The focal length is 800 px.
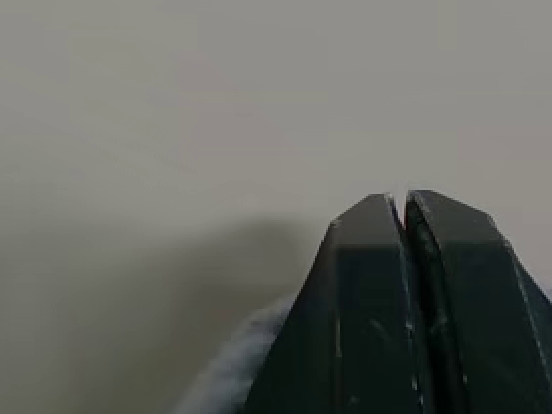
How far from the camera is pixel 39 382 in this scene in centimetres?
8.7

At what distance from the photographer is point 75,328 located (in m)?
0.093

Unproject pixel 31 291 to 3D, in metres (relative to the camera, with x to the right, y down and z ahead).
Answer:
(-0.029, 0.010, 0.096)

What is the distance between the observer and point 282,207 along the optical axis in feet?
0.382

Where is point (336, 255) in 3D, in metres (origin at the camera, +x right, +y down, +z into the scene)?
(0.006, 0.005, 0.080)

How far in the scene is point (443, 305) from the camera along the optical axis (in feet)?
0.229

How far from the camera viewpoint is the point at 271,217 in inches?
4.52

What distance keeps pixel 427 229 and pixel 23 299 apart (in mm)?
48

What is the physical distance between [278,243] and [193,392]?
3.0 centimetres

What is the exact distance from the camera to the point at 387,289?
0.073m

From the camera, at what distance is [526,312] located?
0.070m

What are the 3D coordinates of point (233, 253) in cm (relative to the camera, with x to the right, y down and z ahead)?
(-0.6, 0.6, 10.8)

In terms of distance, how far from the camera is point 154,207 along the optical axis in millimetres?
111

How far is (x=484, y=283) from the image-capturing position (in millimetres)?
72

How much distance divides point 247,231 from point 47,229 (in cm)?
2.6

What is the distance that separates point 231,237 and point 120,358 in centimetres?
2.6
